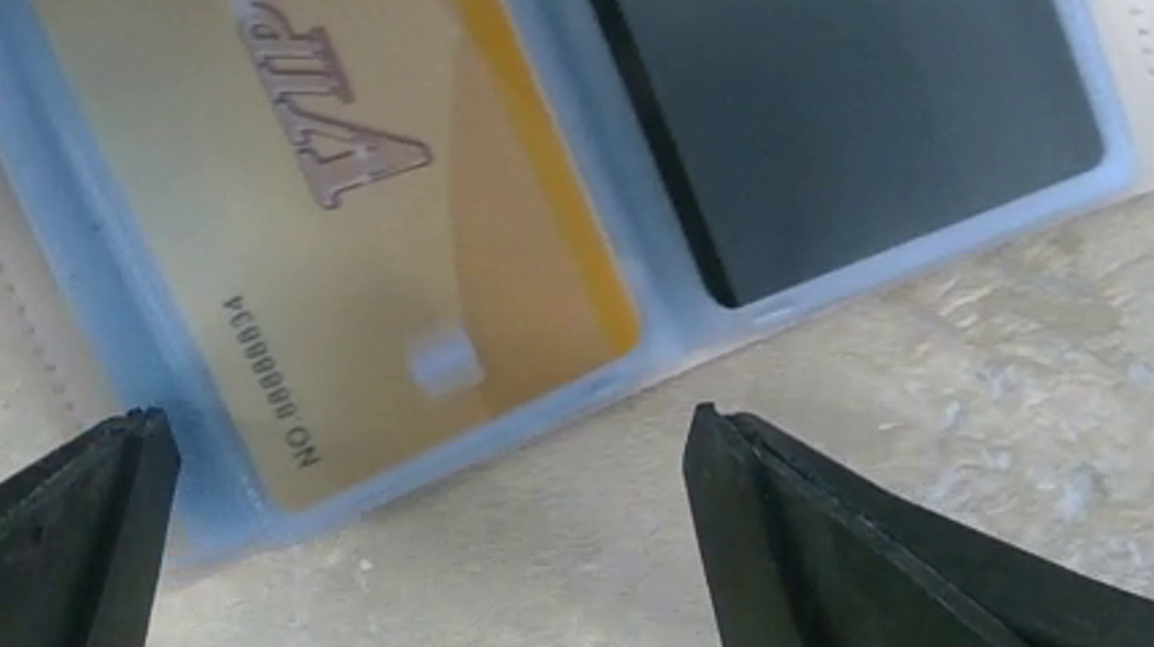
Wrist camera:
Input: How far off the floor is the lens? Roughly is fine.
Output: about 0.16 m
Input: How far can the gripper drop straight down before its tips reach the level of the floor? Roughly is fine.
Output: about 0.02 m
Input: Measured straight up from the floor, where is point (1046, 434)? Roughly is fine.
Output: about 0.00 m
